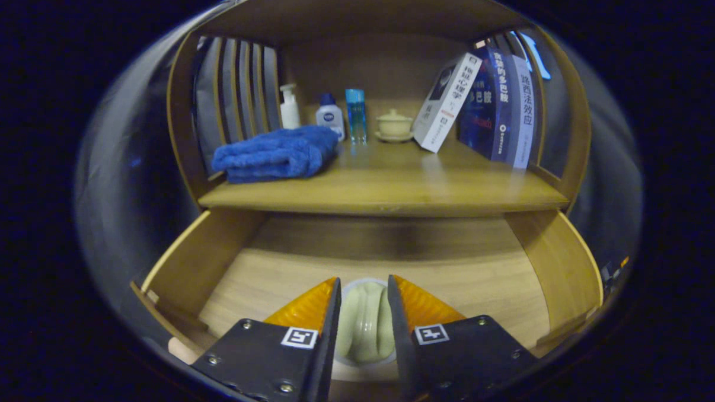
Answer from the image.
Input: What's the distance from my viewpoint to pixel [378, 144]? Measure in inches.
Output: ~15.4 inches
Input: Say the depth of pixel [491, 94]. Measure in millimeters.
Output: ~220 millimeters
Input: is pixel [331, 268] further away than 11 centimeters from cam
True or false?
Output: True
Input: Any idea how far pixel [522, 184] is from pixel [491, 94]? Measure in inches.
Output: ~7.2 inches
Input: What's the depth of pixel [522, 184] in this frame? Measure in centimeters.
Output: ~19.8 centimeters
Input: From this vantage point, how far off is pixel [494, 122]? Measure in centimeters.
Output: ~24.2 centimeters
